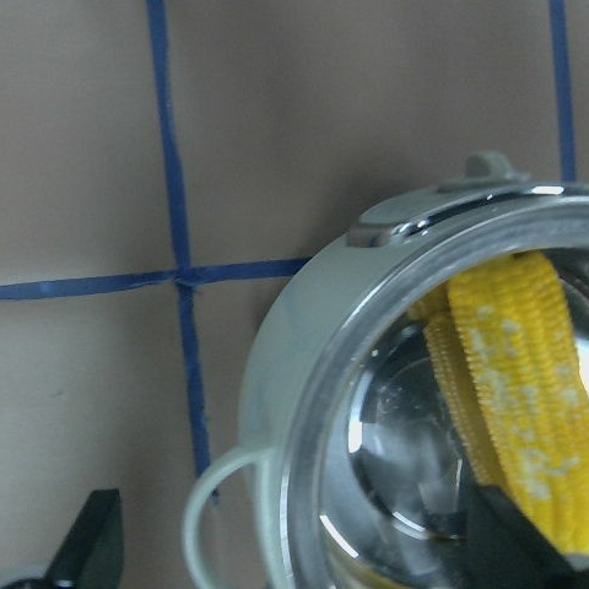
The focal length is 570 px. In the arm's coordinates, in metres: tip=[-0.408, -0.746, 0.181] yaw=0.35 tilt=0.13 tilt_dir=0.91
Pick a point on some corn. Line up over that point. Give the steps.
Corn: at (501, 340)
Where the gripper would land: (261, 434)
Offset right in the image: about 0.114 m
Offset up in the image: about 0.031 m
Image right, in the arm's axes = (cos(yaw), sin(yaw)) = (cos(0.35), sin(0.35)) = (0.939, 0.343)
Image up, in the arm's axes = (-sin(yaw), cos(yaw)) = (-0.343, 0.939)
Move = offset right * image right + offset up * image up = 0.114 * (0.939, 0.343) + 0.031 * (-0.343, 0.939) = (0.096, 0.068) m
New position = tip + move = (-0.408, -0.746) + (0.096, 0.068) = (-0.312, -0.678) m
Distance to move = sqrt(0.096^2 + 0.068^2) = 0.118 m
Lined up before the move (within 0.02 m)? 0.118 >= 0.02, so no
